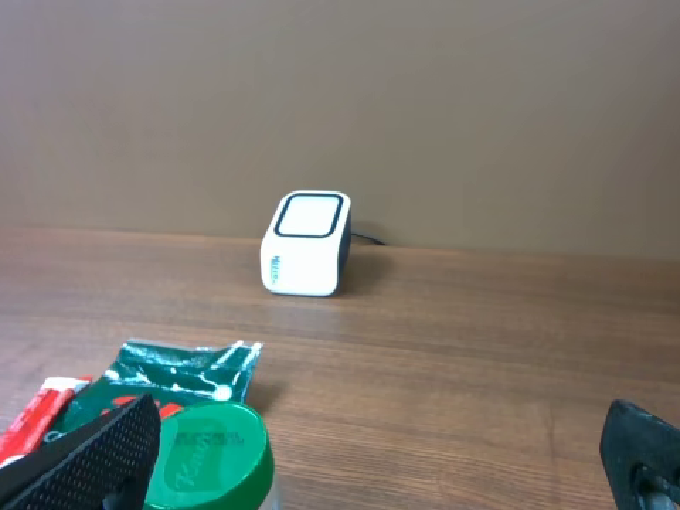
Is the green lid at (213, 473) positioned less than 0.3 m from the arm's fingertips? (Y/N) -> Y.
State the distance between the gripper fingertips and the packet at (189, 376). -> 319 mm, roughly.
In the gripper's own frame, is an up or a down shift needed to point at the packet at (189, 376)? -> Go down.
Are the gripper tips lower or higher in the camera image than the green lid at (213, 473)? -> The gripper tips are higher in the camera image.
